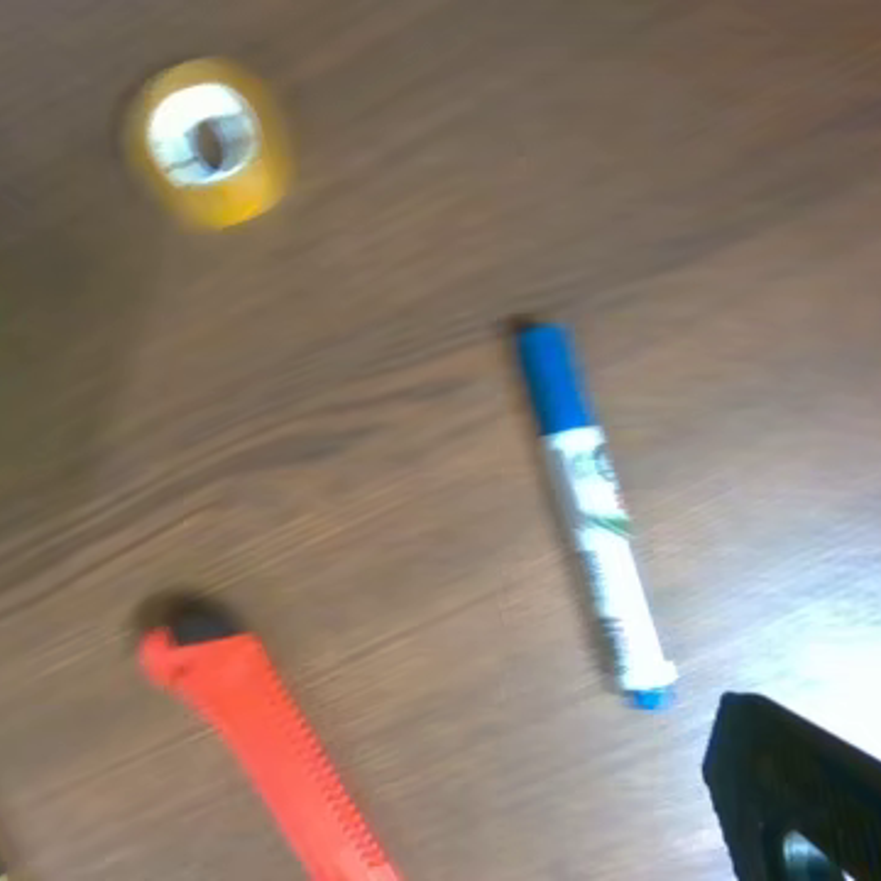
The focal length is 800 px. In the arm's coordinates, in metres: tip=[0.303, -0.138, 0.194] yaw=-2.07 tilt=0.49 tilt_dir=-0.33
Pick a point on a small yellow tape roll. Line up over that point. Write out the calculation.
Small yellow tape roll: at (206, 138)
Where the gripper would land: (384, 560)
Gap right in the image ~ -0.068 m
Gap up in the image ~ 0.163 m
Image right, in the arm's axes = (cos(yaw), sin(yaw)) = (cos(-2.07), sin(-2.07)) = (-0.479, -0.878)
Image up, in the arm's axes = (-sin(yaw), cos(yaw)) = (0.878, -0.479)
Move = gap right * image right + gap up * image up = -0.068 * (-0.479, -0.878) + 0.163 * (0.878, -0.479) = (0.176, -0.018) m
New position = tip + move = (0.303, -0.138) + (0.176, -0.018) = (0.479, -0.156) m
Length of the move = sqrt(0.176**2 + (-0.018)**2) = 0.177 m
Already lined up (within 0.02 m)? 0.177 >= 0.02, so no
